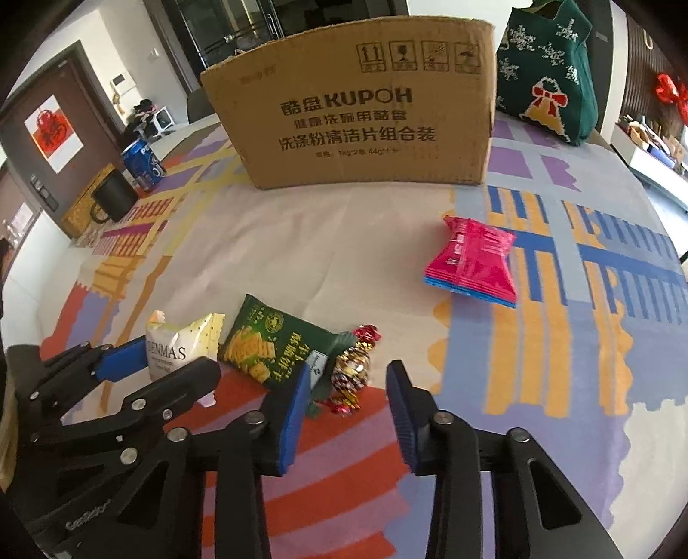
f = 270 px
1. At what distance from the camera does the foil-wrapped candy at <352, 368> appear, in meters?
About 0.129 meters
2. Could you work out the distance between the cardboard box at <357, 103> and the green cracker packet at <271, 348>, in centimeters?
About 18.3 centimeters
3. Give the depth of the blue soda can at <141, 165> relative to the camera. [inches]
About 13.6 inches
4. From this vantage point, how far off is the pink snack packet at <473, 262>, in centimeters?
About 13.8 centimeters
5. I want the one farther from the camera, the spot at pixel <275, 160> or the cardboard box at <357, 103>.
The spot at pixel <275, 160>
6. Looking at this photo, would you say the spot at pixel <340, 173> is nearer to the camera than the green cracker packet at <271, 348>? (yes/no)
No
